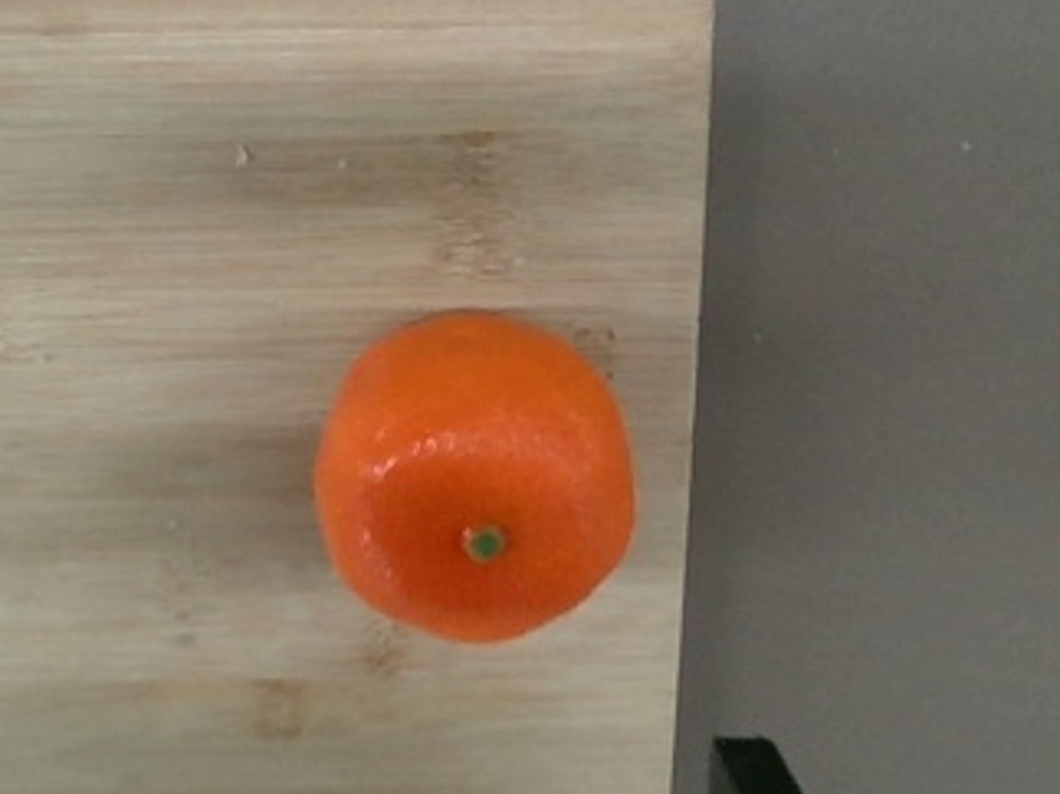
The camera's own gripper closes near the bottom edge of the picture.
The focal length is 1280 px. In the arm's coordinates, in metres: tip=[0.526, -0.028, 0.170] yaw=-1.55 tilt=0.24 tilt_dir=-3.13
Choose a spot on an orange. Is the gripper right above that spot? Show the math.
Orange: pixel (477, 460)
Going straight down, the gripper lands at: (371, 388)
Offset right in the picture ≈ 0.023 m
Offset up in the picture ≈ -0.008 m
Picture right, in the arm's axes = (cos(yaw), sin(yaw)) = (cos(-1.55), sin(-1.55)) = (0.021, -1.000)
Picture up, in the arm's axes = (-sin(yaw), cos(yaw)) = (1.000, 0.021)
Move = offset right × picture right + offset up × picture up = 0.023 × (0.021, -1.000) + (-0.008) × (1.000, 0.021) = (-0.008, -0.023) m
New position = tip + move = (0.526, -0.028) + (-0.008, -0.023) = (0.518, -0.051) m
Distance to move = √((-0.008)² + (-0.023)²) = 0.024 m
Lined up (within 0.02 m)? 0.024 ≥ 0.02, so no
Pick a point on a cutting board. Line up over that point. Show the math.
Cutting board: pixel (83, 237)
Going straight down, the gripper lands at: (371, 388)
Offset right in the picture ≈ -0.069 m
Offset up in the picture ≈ 0.025 m
Picture right, in the arm's axes = (cos(yaw), sin(yaw)) = (cos(-1.55), sin(-1.55)) = (0.021, -1.000)
Picture up, in the arm's axes = (-sin(yaw), cos(yaw)) = (1.000, 0.021)
Move = offset right × picture right + offset up × picture up = -0.069 × (0.021, -1.000) + 0.025 × (1.000, 0.021) = (0.024, 0.070) m
New position = tip + move = (0.526, -0.028) + (0.024, 0.070) = (0.550, 0.042) m
Distance to move = √(0.024² + 0.070²) = 0.074 m
Lined up before the move (within 0.02 m)? 0.074 ≥ 0.02, so no
